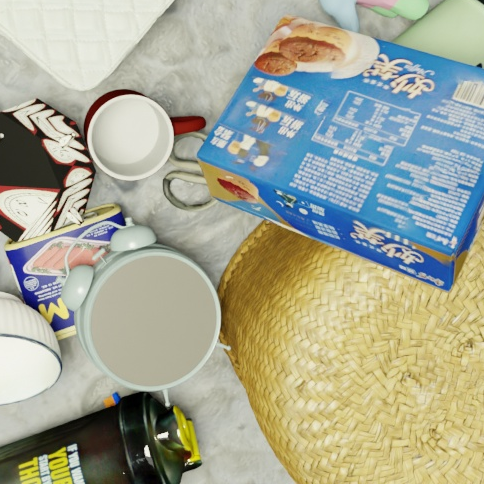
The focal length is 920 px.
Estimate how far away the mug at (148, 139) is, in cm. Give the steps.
Edges: (84, 126), (205, 126)
Real span ≈ 10.7 cm
Apparent span = 205 − 84 = 121 px
Depth = focal length × real span ÷ apparent span = 920 × 10.7 ÷ 121 = 81.4 cm
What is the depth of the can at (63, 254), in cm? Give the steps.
Edges: (11, 266), (129, 221)
Real span ≈ 11.4 cm
Apparent span = √((129 − 11)² + (266 − 221)²) = 126 px
Depth = focal length × real span ÷ apparent span = 920 × 11.4 ÷ 126 = 83.2 cm
